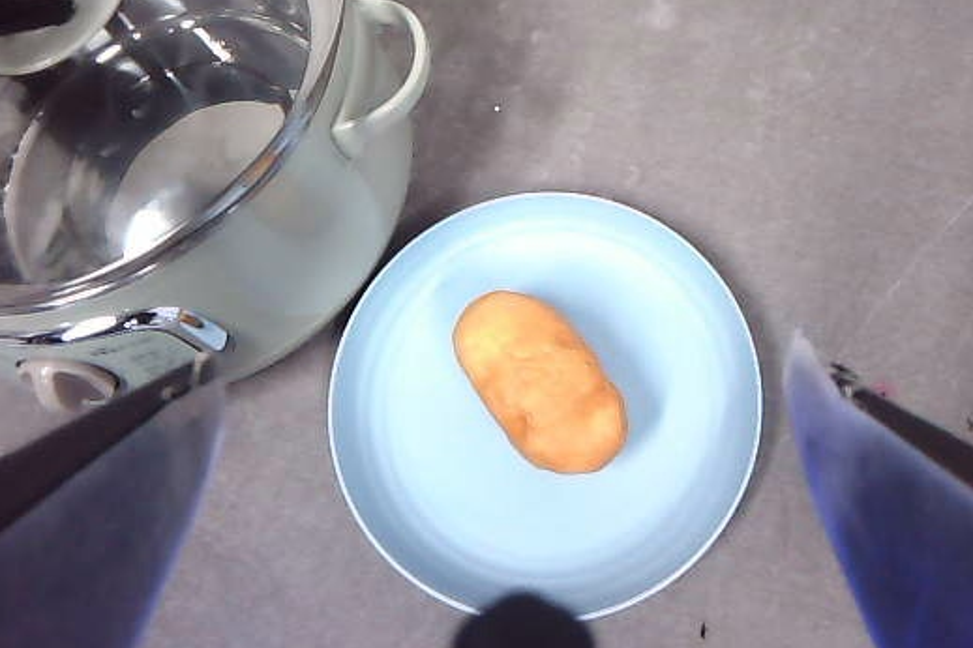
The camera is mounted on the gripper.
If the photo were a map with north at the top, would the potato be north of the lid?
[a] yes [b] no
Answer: [b]
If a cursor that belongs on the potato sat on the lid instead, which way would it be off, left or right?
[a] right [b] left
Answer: [b]
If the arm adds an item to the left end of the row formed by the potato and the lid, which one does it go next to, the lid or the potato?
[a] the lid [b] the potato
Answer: [a]
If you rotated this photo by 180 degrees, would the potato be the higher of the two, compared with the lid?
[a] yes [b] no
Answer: [a]
